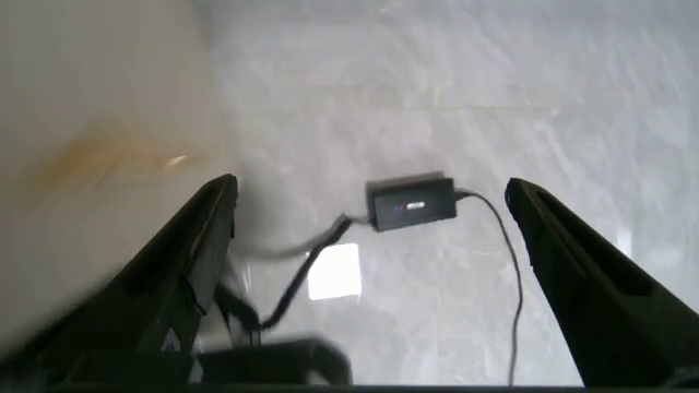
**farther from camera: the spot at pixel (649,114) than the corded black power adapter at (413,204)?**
Yes

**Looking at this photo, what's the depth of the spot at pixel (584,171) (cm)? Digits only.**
93.9

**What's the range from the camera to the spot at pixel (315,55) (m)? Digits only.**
0.812

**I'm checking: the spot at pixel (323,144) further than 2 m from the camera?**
No

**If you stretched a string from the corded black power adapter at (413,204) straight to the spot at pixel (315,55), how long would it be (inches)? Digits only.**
16.0

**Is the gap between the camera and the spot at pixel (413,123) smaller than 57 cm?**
No

